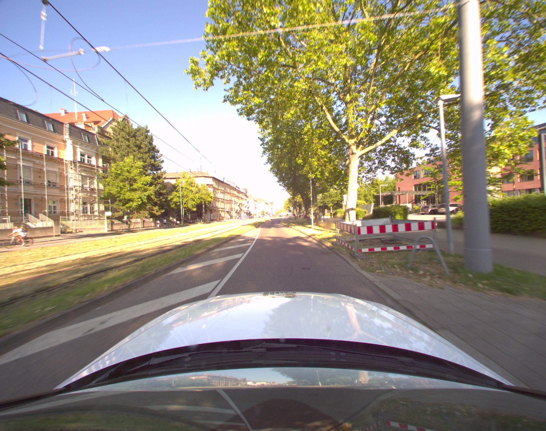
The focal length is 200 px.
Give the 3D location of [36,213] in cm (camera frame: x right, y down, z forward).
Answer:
(-3466, -4, 2949)

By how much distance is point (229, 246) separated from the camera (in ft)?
36.9

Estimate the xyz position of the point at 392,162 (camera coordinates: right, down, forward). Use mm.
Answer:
(9339, -4096, 16421)

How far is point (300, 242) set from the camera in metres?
11.7

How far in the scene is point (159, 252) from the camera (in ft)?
30.2

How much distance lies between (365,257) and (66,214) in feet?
151

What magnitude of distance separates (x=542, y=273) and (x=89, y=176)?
51.1m

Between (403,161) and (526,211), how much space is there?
907 cm

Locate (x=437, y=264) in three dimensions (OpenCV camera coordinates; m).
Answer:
(4.05, 1.25, 5.15)

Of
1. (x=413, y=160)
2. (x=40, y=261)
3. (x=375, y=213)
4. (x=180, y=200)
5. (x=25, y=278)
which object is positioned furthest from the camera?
(x=180, y=200)

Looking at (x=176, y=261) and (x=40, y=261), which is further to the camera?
(x=40, y=261)

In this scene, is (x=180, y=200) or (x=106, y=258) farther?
(x=180, y=200)

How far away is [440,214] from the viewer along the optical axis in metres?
32.8

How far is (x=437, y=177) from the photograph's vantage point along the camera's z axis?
37911mm

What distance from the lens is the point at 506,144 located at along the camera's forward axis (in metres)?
9.79

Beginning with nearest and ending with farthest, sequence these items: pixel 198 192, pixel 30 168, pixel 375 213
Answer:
pixel 375 213 < pixel 30 168 < pixel 198 192

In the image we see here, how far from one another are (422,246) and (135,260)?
10.3 metres

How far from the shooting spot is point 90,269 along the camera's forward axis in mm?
6632

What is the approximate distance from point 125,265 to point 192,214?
61.5m

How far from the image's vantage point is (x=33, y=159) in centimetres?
2938

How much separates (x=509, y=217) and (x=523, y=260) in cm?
570

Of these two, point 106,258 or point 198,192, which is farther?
point 198,192

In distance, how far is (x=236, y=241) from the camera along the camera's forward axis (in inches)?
513
